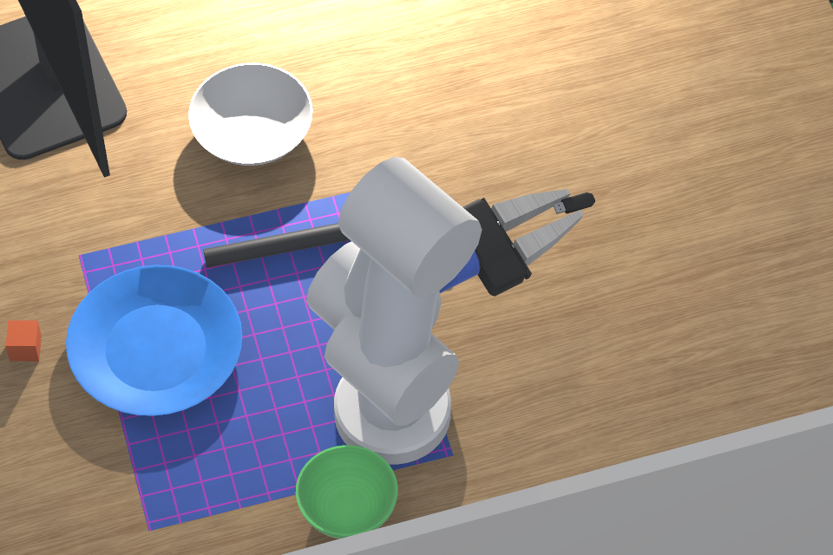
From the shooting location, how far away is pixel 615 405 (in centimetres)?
335.1

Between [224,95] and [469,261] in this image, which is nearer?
[469,261]

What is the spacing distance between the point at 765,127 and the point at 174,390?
2.837 ft

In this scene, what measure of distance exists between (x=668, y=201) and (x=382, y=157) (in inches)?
14.96

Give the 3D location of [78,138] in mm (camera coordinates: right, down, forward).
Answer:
(-446, -184, 3562)

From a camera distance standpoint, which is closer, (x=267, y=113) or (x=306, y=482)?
(x=306, y=482)

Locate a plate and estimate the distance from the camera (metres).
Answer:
[154,340], 3.399 metres

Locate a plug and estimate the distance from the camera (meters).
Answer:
(574, 203), 3.338 meters

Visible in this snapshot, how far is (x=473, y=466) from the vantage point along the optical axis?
3306 millimetres

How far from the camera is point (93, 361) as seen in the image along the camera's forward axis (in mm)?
3375

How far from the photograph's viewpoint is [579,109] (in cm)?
359.4

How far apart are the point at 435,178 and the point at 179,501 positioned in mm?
570

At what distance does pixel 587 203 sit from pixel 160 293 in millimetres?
555

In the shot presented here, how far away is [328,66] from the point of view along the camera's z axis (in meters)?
3.633

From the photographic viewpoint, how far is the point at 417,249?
296.1cm

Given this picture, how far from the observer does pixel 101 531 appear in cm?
326.0

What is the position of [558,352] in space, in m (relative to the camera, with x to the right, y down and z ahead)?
(0.178, 0.094, 3.393)

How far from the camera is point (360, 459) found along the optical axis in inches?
129.12
